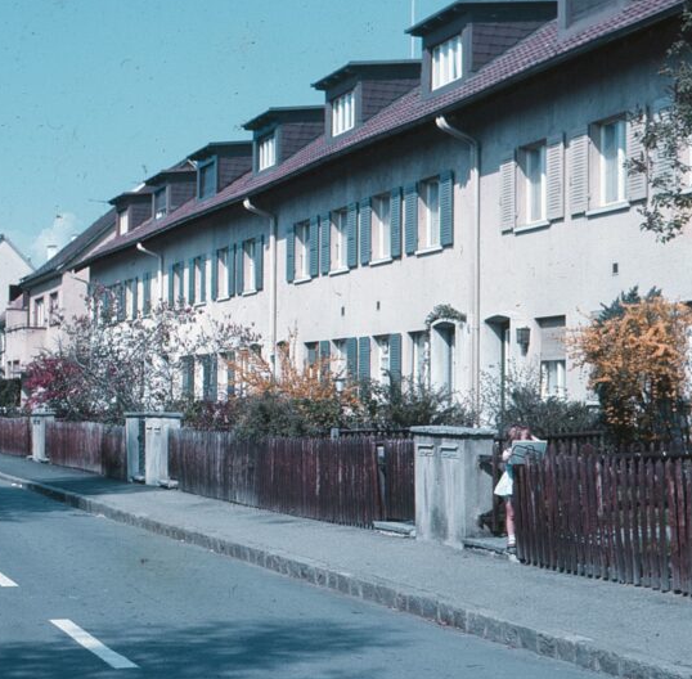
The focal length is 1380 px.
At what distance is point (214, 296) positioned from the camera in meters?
40.7

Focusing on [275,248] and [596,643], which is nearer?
[596,643]

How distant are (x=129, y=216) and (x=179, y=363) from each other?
794 inches

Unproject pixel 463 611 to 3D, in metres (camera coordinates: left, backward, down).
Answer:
(-0.90, -10.63, 2.09)

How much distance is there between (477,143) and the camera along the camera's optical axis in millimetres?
25135

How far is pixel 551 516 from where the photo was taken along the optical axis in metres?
13.2

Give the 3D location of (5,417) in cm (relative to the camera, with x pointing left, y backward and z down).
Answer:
(1175, -4741, 269)

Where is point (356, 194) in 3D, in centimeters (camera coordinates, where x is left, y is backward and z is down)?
(-24, -3070, -321)

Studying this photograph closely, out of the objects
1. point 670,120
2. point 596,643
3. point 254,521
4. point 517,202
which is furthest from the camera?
point 517,202

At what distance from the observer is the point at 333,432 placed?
67.3 ft

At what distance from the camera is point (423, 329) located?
88.9 feet

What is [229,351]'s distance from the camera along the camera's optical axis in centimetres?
3153

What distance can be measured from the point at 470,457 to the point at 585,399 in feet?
21.5

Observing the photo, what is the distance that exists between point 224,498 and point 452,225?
6.87 m

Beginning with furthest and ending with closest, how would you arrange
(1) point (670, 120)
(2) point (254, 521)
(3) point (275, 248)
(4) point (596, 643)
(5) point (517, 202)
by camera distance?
1. (3) point (275, 248)
2. (5) point (517, 202)
3. (2) point (254, 521)
4. (1) point (670, 120)
5. (4) point (596, 643)

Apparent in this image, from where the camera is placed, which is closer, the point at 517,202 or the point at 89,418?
the point at 517,202

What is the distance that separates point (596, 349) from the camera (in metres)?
16.5

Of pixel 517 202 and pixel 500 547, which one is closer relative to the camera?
pixel 500 547

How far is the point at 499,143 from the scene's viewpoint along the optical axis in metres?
24.5

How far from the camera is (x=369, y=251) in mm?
29823

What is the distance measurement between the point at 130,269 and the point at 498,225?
28.8 meters

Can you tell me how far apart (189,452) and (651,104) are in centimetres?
1032

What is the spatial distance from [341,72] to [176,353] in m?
9.02
